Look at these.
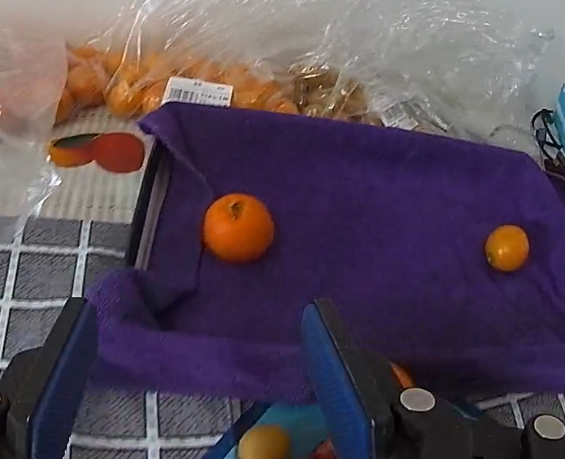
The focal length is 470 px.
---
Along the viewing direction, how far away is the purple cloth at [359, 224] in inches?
About 13.1 inches.
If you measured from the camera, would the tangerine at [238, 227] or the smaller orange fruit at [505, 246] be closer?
The tangerine.
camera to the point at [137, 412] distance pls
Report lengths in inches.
About 8.4 inches.
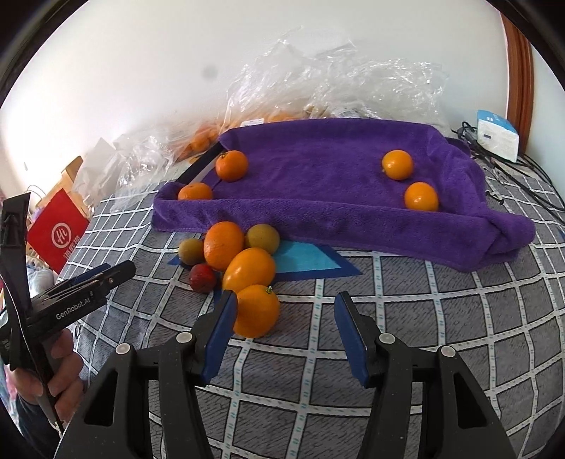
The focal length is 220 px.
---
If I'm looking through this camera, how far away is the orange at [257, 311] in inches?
About 4.7 inches.
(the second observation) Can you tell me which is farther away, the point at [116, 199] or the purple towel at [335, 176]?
The point at [116, 199].
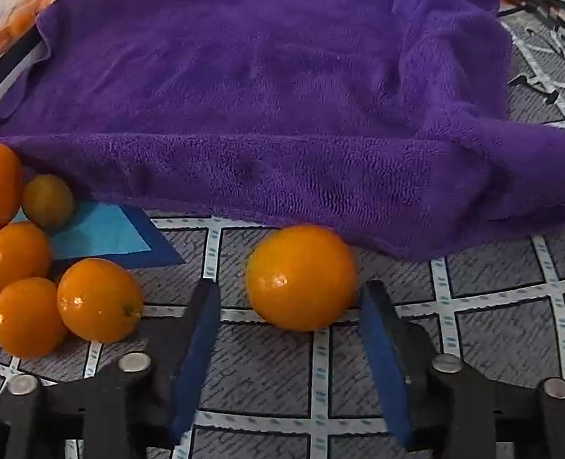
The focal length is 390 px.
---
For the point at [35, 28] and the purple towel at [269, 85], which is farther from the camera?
The point at [35, 28].
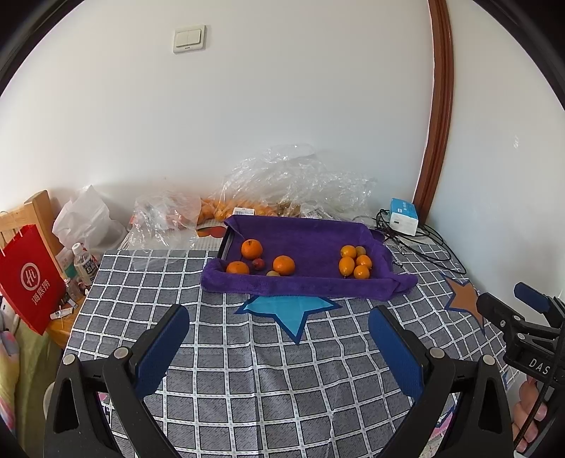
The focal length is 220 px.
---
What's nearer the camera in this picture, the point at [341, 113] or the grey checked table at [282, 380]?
The grey checked table at [282, 380].
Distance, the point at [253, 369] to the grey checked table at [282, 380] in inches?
About 1.6 inches.
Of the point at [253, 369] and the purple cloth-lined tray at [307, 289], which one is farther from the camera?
The purple cloth-lined tray at [307, 289].
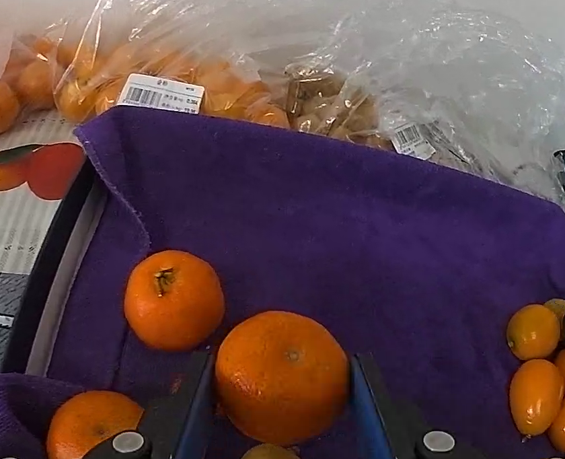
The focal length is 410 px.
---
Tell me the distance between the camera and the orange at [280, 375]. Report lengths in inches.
About 4.0 inches.
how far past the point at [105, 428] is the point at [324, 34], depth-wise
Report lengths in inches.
About 7.0 inches.
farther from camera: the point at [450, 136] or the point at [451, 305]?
The point at [450, 136].
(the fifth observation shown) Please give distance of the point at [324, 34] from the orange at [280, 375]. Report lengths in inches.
About 10.6 inches.
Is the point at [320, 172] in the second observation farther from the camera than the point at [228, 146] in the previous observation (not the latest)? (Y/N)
N.
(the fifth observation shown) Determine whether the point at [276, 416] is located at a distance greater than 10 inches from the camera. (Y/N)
N.
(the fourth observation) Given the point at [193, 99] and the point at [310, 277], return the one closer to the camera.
The point at [310, 277].
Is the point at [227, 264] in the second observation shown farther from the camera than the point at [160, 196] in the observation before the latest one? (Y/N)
N.
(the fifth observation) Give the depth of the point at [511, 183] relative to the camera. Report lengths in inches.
About 12.8 inches.
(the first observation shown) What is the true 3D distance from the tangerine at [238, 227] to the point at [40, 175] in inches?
About 4.8 inches.
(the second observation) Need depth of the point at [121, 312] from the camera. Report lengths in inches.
About 6.3 inches.
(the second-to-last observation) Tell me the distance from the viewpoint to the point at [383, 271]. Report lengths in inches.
About 15.4 inches.
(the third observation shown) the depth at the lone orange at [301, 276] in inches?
About 4.3 inches.
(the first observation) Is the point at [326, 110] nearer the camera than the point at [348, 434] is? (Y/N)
N.
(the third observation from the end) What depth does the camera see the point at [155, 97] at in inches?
About 8.0 inches.
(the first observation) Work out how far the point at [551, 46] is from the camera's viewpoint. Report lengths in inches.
About 20.6 inches.
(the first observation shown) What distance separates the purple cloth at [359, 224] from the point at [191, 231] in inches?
About 4.7 inches.
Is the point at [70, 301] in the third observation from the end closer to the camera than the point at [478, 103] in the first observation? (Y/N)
Y.
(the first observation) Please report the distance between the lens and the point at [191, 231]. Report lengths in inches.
About 11.4 inches.
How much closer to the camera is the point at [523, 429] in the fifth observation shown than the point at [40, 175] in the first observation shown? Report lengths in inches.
3.3 inches.
